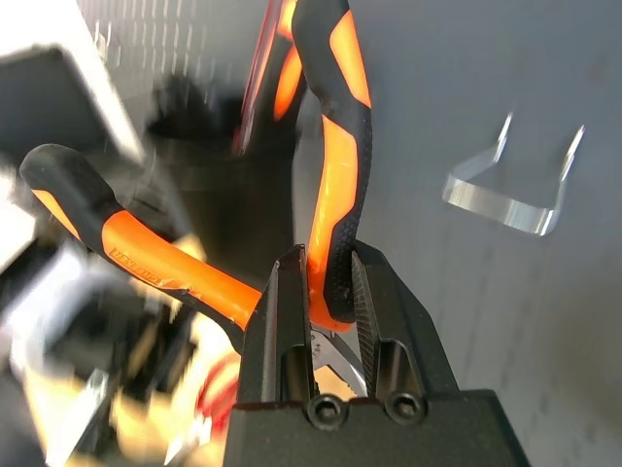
farther from viewpoint the spot at pixel (323, 417) vs the spot at pixel (332, 196): The spot at pixel (332, 196).
the spot at pixel (503, 428) depth estimate: 6.2 centimeters.
the spot at pixel (247, 394) depth: 7.6 centimeters.
the spot at pixel (346, 83) camera range: 10.4 centimeters.
distance from camera to the spot at pixel (256, 379): 7.9 centimeters.
the spot at pixel (304, 418) depth from viewpoint: 6.4 centimeters.
